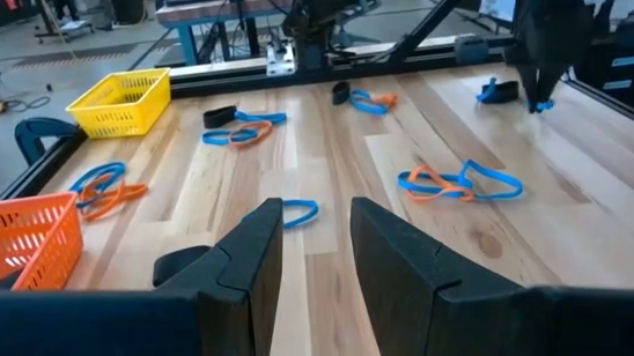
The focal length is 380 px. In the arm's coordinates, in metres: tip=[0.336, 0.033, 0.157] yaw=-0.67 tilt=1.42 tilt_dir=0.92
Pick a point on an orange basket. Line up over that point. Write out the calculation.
Orange basket: pixel (0, 238)
Spot straight below the gripper: below the image
Error right in the image ≈ -0.305 m
Error up in the image ≈ 0.182 m
Image right, in the arm's axes = (cos(yaw), sin(yaw)) = (cos(-0.67), sin(-0.67)) = (0.784, -0.621)
Image up, in the arm's axes = (-sin(yaw), cos(yaw)) = (0.621, 0.784)
Move = error right × image right + error up × image up = -0.305 × (0.784, -0.621) + 0.182 × (0.621, 0.784) = (-0.126, 0.332) m
New position = tip + move = (0.336, 0.033) + (-0.126, 0.332) = (0.210, 0.365) m
Length of the move = √((-0.126)² + 0.332²) = 0.355 m
Lined up already (within 0.02 m)? 0.355 ≥ 0.02, so no
